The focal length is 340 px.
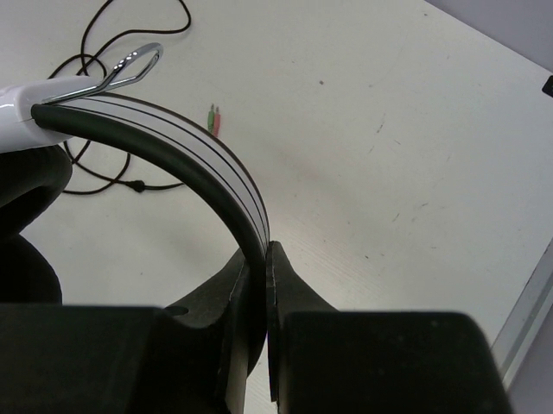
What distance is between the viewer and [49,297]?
0.180 metres

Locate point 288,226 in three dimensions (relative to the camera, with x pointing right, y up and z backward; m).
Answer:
(0.016, -0.020, -0.466)

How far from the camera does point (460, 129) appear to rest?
0.491m

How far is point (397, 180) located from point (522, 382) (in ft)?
0.999

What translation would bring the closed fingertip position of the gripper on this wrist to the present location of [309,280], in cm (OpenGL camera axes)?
(5.0, -7.5, -30.1)

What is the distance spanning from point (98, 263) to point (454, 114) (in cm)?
55.2

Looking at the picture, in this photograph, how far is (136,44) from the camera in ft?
1.751

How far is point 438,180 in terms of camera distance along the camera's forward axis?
47.5cm

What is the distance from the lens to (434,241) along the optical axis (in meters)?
0.458

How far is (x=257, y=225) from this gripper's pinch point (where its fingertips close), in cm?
3.3

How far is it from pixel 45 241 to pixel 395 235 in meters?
0.487

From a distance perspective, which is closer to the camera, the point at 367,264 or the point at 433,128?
the point at 367,264

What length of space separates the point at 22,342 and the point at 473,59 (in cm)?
63.4

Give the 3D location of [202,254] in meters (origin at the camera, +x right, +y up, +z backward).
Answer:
(-0.101, -0.057, -0.461)

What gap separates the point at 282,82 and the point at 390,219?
260 mm

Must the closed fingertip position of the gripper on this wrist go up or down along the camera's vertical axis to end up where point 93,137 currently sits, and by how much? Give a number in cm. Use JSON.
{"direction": "up", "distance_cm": 3.7}

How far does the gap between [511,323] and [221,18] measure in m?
0.615

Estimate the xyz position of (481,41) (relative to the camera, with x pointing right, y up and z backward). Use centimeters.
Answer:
(31.9, 26.5, -52.0)

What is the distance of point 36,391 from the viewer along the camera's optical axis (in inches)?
1.18

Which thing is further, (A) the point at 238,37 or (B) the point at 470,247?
(A) the point at 238,37

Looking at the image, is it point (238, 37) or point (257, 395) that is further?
point (238, 37)

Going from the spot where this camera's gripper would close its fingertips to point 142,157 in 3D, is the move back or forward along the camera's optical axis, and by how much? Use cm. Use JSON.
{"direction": "back", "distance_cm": 5.2}

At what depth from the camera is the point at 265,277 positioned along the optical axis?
0.100 m

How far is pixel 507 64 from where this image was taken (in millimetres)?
511

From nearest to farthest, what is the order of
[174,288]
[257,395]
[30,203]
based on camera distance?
[257,395] → [30,203] → [174,288]

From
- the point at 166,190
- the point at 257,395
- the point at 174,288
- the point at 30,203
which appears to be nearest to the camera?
the point at 257,395

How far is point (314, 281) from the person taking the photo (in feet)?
1.476
